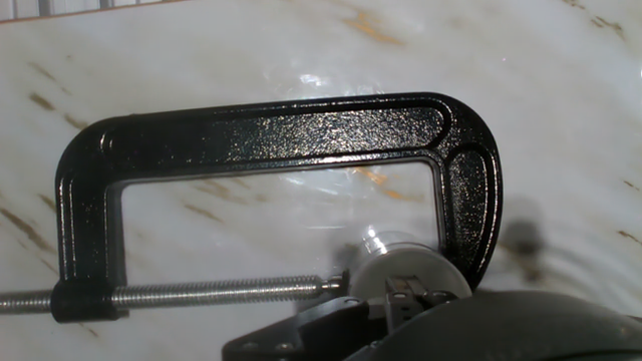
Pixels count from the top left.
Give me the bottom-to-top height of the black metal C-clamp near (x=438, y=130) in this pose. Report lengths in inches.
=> about 1.0 inches
